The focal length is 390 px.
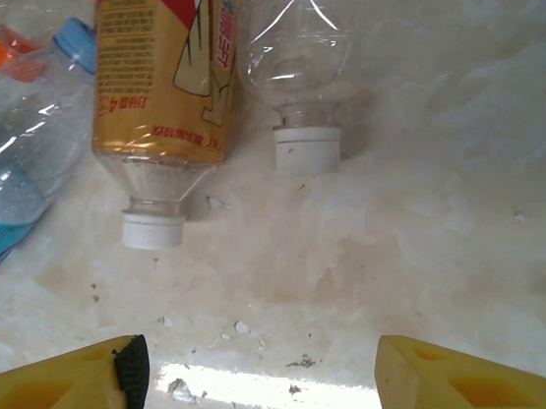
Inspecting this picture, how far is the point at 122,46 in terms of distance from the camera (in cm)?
16.7

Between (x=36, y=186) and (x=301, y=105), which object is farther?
(x=36, y=186)

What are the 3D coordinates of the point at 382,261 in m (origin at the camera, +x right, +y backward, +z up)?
(0.055, -0.198, -0.029)

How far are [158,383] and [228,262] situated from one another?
9.0 cm

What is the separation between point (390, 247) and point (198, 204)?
0.359 ft

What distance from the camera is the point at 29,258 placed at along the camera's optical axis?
26.2cm

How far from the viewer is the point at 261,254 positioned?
0.707ft

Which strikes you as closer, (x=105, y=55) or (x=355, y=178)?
(x=105, y=55)

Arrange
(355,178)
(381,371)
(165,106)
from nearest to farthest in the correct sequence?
(381,371) < (165,106) < (355,178)

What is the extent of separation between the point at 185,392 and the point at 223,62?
18.8cm

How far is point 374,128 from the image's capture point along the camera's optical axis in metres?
0.20

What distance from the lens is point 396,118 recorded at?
0.646ft

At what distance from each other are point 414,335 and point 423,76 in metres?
0.13

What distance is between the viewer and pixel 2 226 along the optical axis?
0.22 meters

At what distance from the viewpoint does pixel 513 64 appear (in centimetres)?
18.3

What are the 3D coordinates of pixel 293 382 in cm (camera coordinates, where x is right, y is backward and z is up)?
(1.1, -20.9, -9.7)

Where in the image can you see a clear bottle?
[298, 47]

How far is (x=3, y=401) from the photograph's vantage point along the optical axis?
6.3 centimetres
